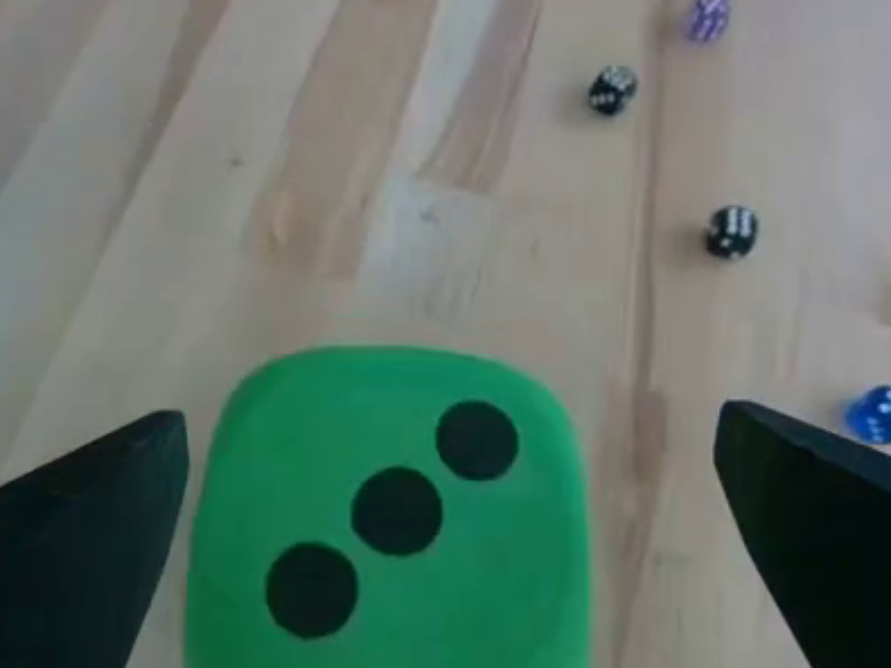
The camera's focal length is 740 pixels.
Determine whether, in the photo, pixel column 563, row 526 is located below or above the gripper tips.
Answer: Below
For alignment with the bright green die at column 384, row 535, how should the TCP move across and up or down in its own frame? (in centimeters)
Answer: 1.3 centimeters to the left, 3.1 centimeters down
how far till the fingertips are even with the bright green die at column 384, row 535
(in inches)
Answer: Approx. 0.8 inches
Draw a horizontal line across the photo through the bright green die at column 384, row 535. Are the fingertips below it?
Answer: No
